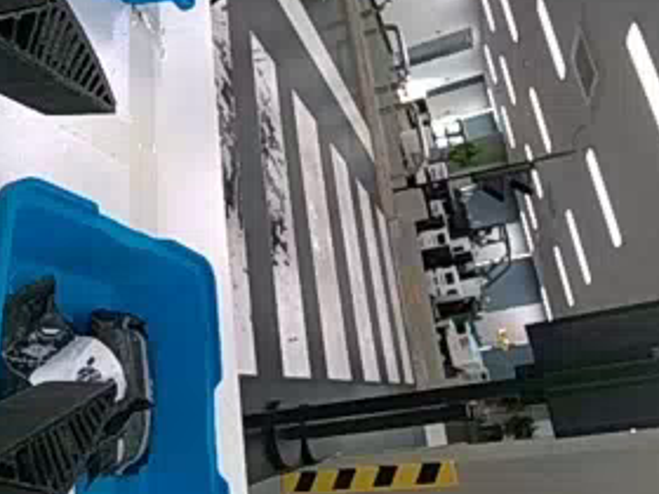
Range to the surface at (615, 99)?
A. 522 cm B. 240 cm
-> A.
How far away from the viewer does the surface at (606, 130) sit?
A. 2228 cm B. 573 cm C. 291 cm D. 1130 cm
-> B.
Which is more close to camera, the surface at (493, 175) or the surface at (248, 290)?
A. the surface at (493, 175) B. the surface at (248, 290)
-> B.
Can you tell how far the surface at (307, 382) is from the camera?
A. 299 cm B. 642 cm
-> A.
